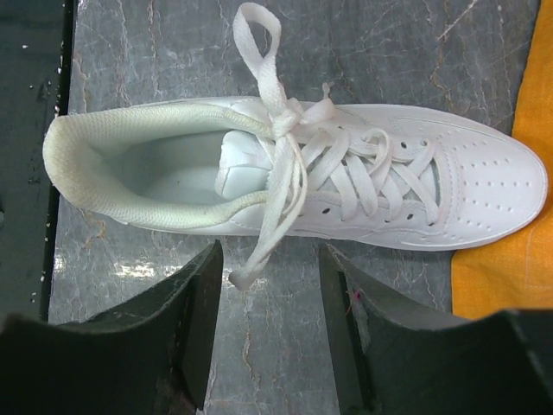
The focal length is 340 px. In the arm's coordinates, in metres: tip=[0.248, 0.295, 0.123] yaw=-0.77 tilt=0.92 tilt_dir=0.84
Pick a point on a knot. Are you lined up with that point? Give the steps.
Knot: at (289, 118)
Where the gripper would land if lowered straight down: (279, 243)
Error right in the image ≈ 0.009 m
Error up in the image ≈ 0.058 m
Image right, in the arm's axes = (cos(yaw), sin(yaw)) = (cos(-0.77), sin(-0.77)) = (0.718, -0.696)
Image up, in the arm's axes = (-sin(yaw), cos(yaw)) = (0.696, 0.718)
Move = error right × image right + error up × image up = 0.009 × (0.718, -0.696) + 0.058 × (0.696, 0.718) = (0.047, 0.035) m
Target = tip + move = (0.248, 0.295) + (0.047, 0.035) = (0.295, 0.330) m
Distance to move = √(0.047² + 0.035²) = 0.059 m
Lined up (within 0.02 m)? 0.059 ≥ 0.02, so no
